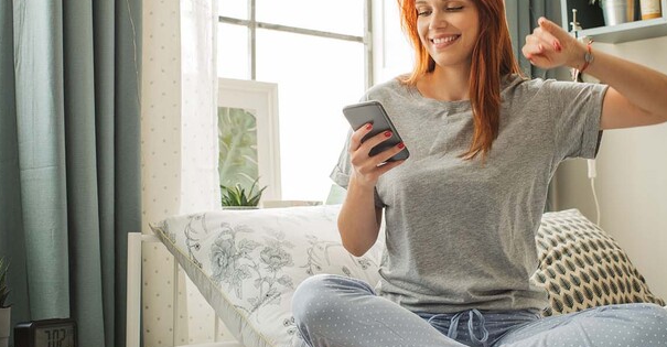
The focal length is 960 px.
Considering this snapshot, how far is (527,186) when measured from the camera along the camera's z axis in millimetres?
1756

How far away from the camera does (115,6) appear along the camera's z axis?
218 cm

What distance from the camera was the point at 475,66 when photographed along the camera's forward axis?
1837 mm

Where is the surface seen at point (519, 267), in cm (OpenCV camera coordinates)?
(33, 17, 173)

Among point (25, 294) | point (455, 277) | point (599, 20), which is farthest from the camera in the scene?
point (599, 20)

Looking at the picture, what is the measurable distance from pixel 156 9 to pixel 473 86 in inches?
33.2

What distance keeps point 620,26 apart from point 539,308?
1.37 metres

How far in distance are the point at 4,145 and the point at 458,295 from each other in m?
1.00

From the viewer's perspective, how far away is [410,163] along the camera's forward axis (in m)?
1.79

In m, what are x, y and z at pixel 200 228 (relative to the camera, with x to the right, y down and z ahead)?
(-0.28, 0.11, 2.02)

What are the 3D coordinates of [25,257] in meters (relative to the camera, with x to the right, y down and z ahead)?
(-0.64, 0.17, 2.03)

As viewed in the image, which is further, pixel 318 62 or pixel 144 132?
pixel 318 62

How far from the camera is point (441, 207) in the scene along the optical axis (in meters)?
1.73

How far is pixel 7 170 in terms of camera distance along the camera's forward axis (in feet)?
6.63

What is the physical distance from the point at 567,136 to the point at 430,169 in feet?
0.86

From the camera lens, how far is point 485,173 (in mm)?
1732

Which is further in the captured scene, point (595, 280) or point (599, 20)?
point (599, 20)

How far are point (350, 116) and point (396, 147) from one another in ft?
0.31

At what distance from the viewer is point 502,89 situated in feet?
6.06

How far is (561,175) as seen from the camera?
3.30 meters

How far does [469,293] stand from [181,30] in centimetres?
107

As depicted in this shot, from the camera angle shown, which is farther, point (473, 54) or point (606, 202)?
point (606, 202)

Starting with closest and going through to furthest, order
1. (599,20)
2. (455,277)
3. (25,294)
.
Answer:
(455,277) < (25,294) < (599,20)
